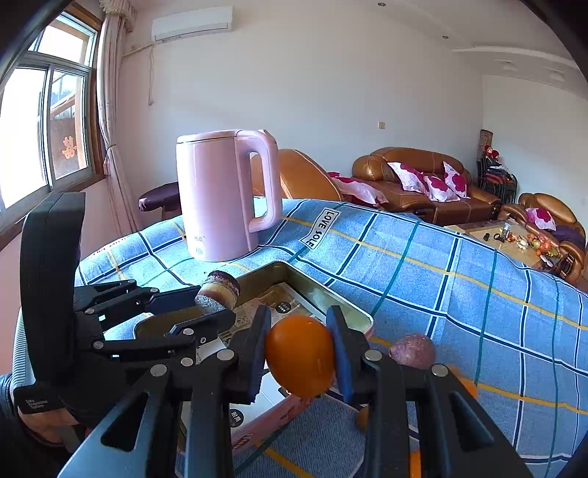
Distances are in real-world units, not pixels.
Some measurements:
Tell me the distance between the spot at pixel (x=443, y=254) and the spot at pixel (x=473, y=206).
8.4 ft
How far away from the viewer does the spot at pixel (x=473, y=206) sit?
6.6 ft
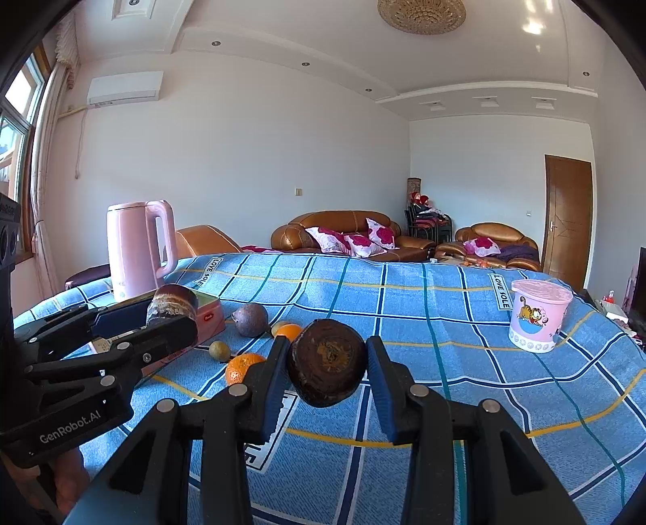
Tell me the distance between the spot at pixel (x=244, y=114) and the spot at pixel (x=143, y=392).
9.4 ft
How far away from the viewer does the spot at pixel (x=143, y=392) sit?
0.6 ft
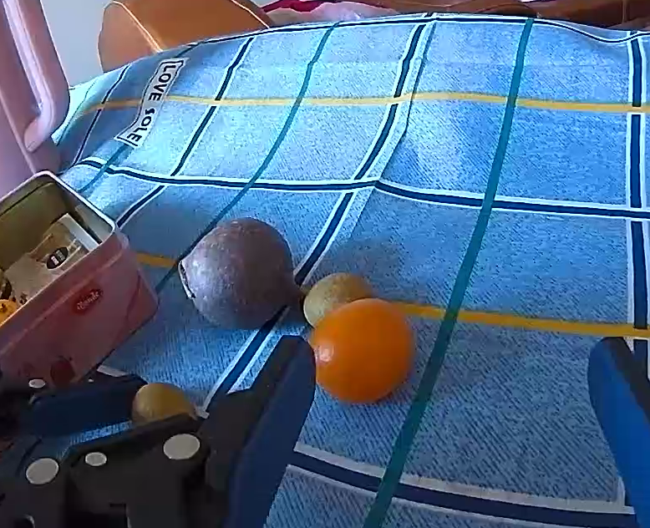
Tell me the distance between the spot at pixel (x=228, y=286) and the spot at pixel (x=490, y=158).
0.5 ft
How far away from the viewer does the spot at pixel (x=228, y=286) sit?
0.7 ft
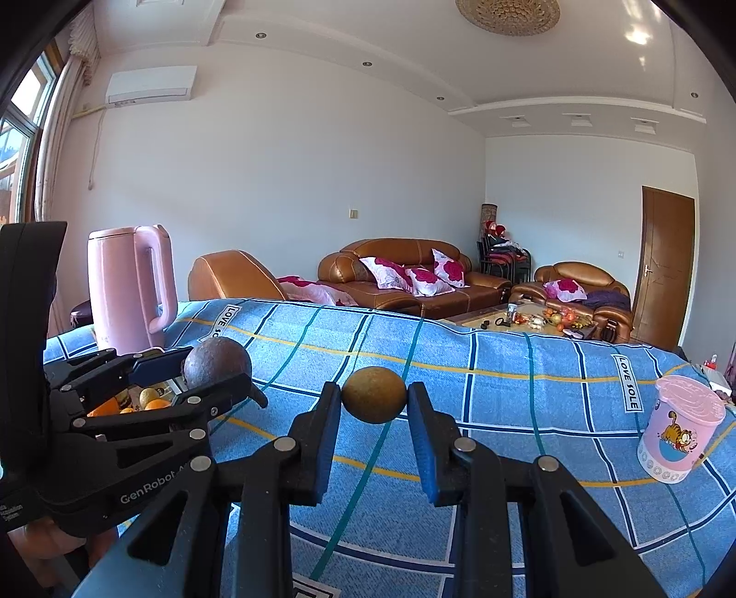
Tell me the distance between the spot at pixel (x=385, y=183) and the spot at pixel (x=451, y=101).
5.5 ft
How far away from the viewer does the spot at pixel (x=451, y=477) sit?
0.2 ft
